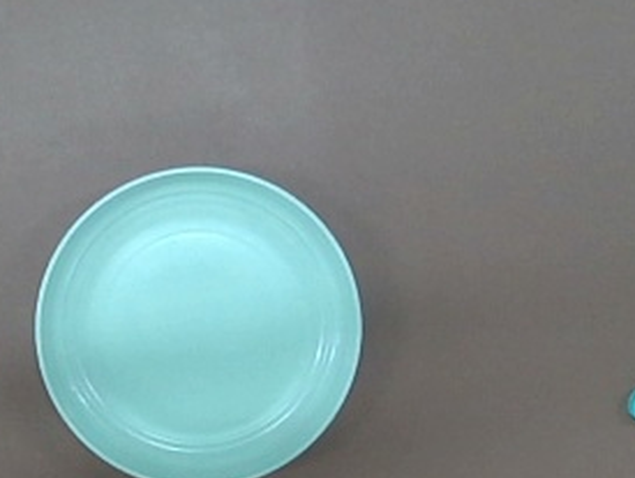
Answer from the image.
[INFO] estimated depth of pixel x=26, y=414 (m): 0.54
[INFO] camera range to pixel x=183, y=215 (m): 0.55
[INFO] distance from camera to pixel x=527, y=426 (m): 0.60
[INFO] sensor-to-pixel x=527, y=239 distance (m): 0.59
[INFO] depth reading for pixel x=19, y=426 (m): 0.54
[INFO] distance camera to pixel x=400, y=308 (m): 0.58
